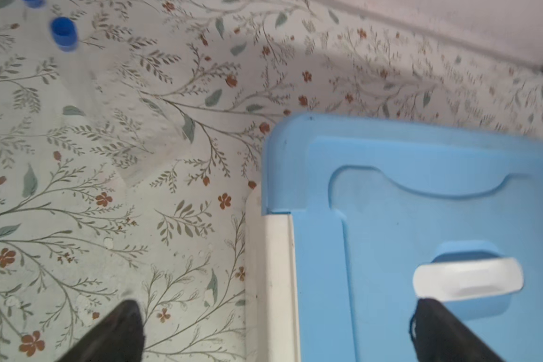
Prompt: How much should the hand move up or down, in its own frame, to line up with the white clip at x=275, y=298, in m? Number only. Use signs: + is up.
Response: -0.081

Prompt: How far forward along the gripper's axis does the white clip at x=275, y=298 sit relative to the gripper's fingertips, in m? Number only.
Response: 0.070

